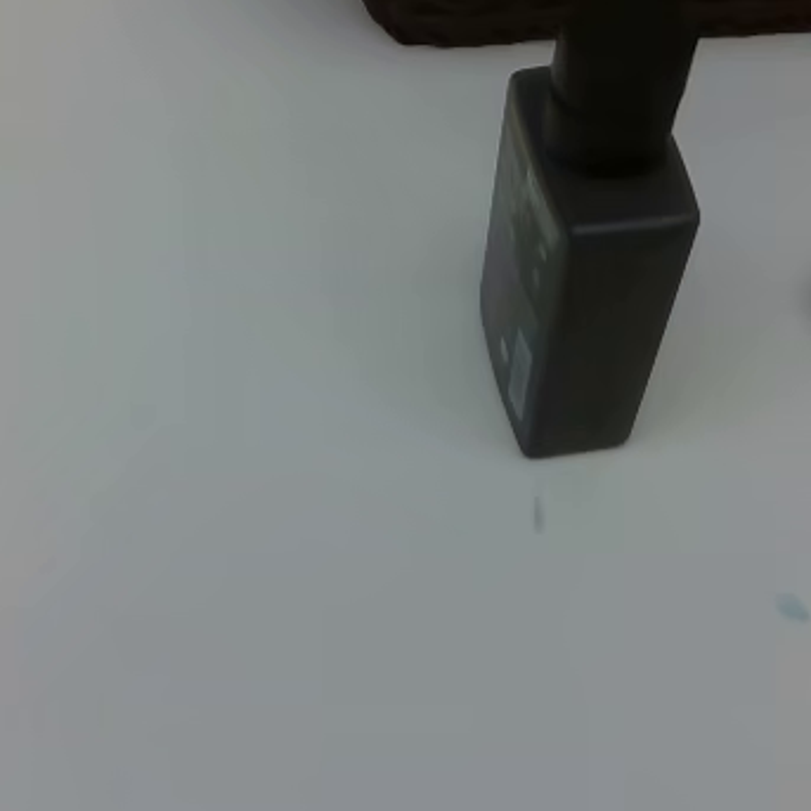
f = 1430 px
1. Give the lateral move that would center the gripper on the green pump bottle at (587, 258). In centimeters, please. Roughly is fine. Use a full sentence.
The off-center distance of the green pump bottle at (587, 258) from the gripper centerline is 6 cm to the right.
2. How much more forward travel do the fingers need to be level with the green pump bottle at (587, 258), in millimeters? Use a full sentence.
Only counting the approach direction, the green pump bottle at (587, 258) is forward of the fingertip plane by 222 mm.
